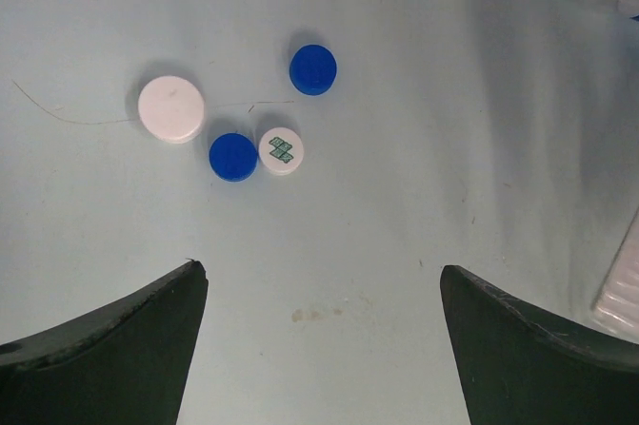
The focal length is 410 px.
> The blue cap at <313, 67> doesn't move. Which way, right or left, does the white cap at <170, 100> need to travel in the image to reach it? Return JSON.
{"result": "right"}
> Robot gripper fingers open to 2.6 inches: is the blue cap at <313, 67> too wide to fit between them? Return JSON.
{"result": false}
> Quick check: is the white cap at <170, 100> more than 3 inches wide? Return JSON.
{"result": false}
